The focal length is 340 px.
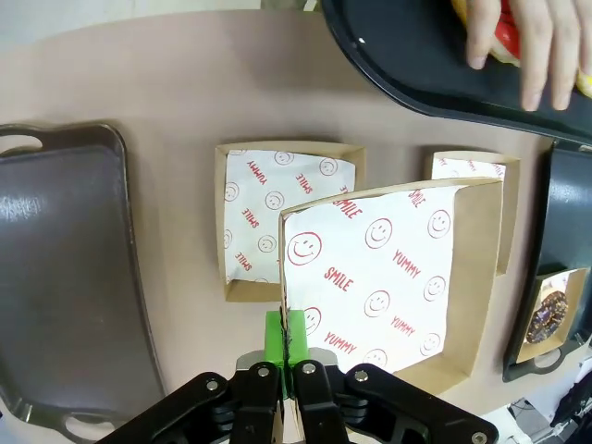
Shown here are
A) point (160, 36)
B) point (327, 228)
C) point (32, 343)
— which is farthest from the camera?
point (32, 343)

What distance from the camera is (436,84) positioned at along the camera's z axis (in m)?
0.173

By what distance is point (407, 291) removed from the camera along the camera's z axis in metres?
0.173

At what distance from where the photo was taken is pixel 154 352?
33.4 centimetres

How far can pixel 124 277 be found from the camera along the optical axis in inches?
12.09

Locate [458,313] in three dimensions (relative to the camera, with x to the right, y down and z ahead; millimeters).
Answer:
(105, 56, 194)

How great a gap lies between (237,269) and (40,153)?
0.781 feet

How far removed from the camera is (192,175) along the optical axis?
297mm

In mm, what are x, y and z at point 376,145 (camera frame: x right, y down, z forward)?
(81, -79, 318)

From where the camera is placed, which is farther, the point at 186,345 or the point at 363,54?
the point at 186,345

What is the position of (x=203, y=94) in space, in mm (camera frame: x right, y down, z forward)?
(-82, -119, 280)

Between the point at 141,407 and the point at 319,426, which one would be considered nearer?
the point at 319,426

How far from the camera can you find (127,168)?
27.5cm

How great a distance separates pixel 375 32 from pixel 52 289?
15.03 inches

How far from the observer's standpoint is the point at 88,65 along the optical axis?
0.251 metres

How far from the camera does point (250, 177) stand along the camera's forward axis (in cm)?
30.3

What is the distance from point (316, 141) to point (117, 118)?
19.1 centimetres

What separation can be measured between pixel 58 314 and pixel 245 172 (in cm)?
26.9

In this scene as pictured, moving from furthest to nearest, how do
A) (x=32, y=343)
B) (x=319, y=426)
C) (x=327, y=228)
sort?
(x=32, y=343), (x=327, y=228), (x=319, y=426)

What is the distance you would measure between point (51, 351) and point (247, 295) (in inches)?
10.67

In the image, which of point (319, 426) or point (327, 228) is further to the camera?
point (327, 228)

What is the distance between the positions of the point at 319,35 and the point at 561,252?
461 millimetres

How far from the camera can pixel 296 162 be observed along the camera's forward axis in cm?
30.5
